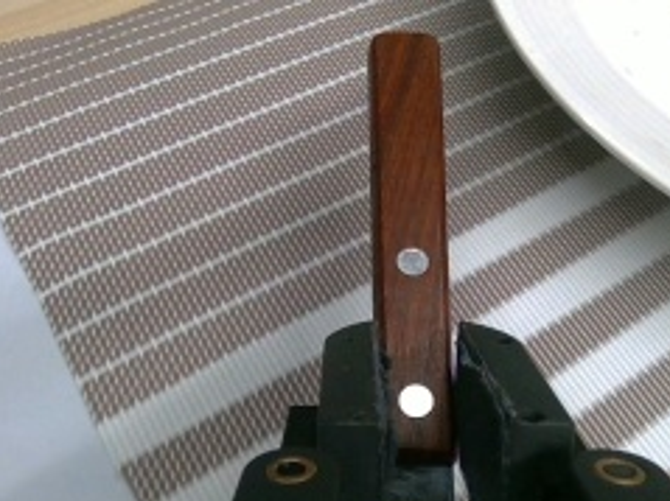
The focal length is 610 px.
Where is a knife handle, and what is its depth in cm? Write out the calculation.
Pixel: (410, 317)
Endpoints: (374, 250), (444, 248)
Apparent span = √((444 - 374)² + (250 - 248)²) = 70 px
Real span ≈ 1.1 cm
Depth = focal length · real span / apparent span = 610 · 1.1 / 70 = 9.6 cm
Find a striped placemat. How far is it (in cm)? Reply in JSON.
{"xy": [169, 121], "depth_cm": 17.3}
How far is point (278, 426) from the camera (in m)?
0.142
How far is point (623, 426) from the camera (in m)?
0.149
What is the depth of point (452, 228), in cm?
16.6
